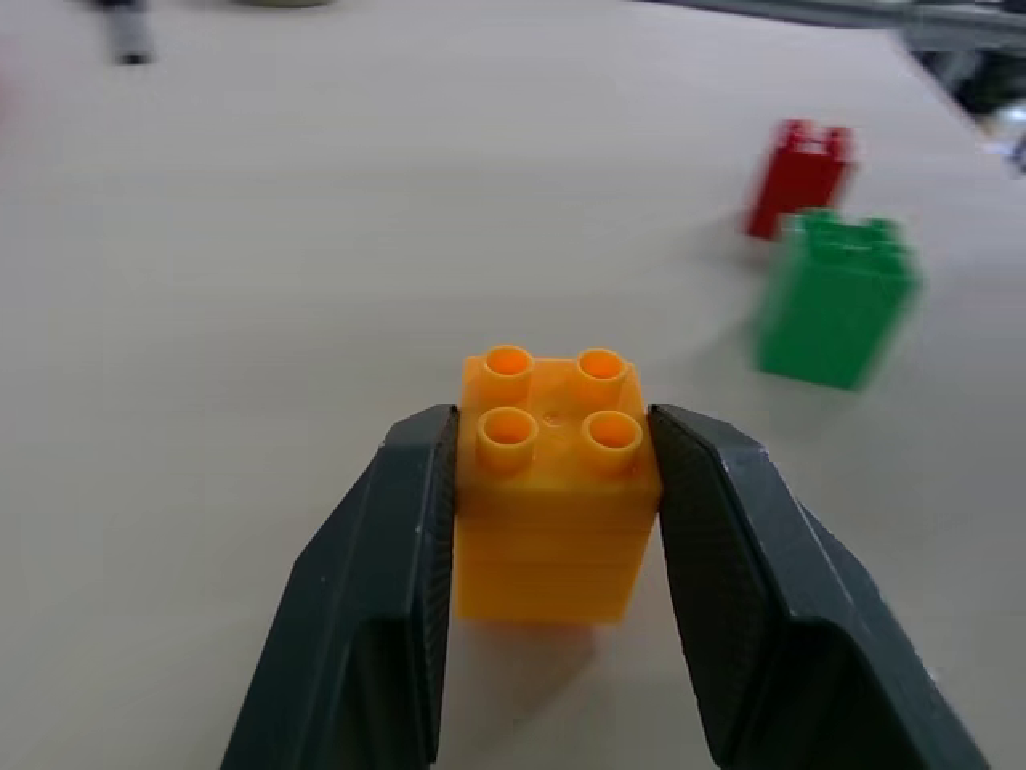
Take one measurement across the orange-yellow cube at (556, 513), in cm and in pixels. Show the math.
Physical size ≈ 4.5 cm
Edges: (553, 628), (562, 358)
Apparent size = √((562 - 553)² + (628 - 358)²) = 270 px
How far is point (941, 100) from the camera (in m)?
0.411
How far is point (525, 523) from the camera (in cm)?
9.7
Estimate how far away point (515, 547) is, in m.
0.101
